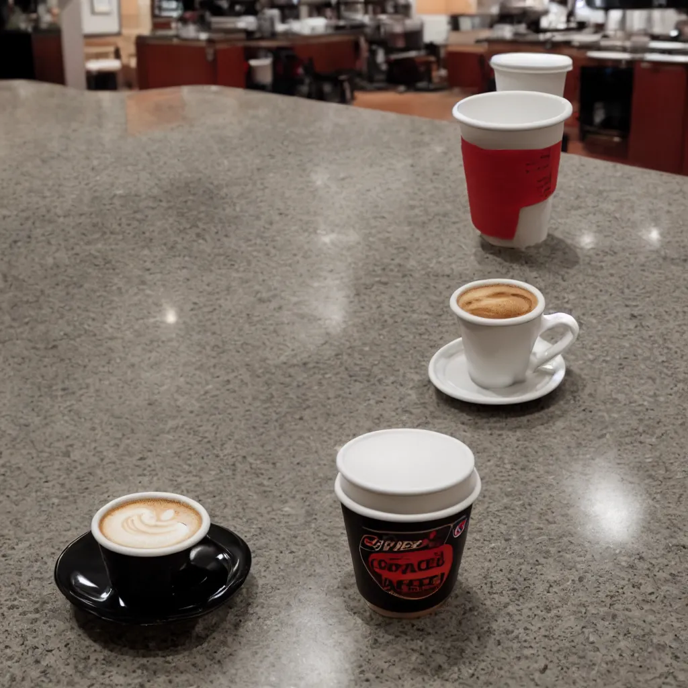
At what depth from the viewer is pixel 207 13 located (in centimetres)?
605

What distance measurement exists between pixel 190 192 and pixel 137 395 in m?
0.69

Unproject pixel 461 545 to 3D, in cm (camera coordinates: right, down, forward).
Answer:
(9, 15, 70)

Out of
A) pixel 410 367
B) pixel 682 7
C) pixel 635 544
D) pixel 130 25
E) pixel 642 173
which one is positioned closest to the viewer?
pixel 635 544

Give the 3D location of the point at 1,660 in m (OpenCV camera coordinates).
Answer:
(-0.26, 0.24, 0.70)

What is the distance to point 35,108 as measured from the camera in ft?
7.92

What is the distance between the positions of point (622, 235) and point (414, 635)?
97 cm

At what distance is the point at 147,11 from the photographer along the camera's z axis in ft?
19.8

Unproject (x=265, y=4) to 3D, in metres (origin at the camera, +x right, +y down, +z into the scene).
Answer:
(-0.57, -2.46, 6.59)

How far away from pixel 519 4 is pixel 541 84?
4655 millimetres

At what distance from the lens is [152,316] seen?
130cm

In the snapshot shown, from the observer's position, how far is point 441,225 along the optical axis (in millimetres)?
1554

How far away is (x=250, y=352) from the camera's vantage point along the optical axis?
120 centimetres

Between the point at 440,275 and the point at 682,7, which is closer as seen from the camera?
the point at 440,275

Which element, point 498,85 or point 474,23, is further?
point 474,23

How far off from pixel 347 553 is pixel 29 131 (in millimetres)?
1670

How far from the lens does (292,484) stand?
92 centimetres

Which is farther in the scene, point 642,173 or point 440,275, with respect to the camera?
point 642,173

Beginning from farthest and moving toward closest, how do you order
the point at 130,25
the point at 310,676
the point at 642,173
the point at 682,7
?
the point at 130,25, the point at 682,7, the point at 642,173, the point at 310,676

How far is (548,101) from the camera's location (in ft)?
4.35

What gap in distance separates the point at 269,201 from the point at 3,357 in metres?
0.62

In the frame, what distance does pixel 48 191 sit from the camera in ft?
5.57

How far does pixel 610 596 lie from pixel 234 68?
18.0ft
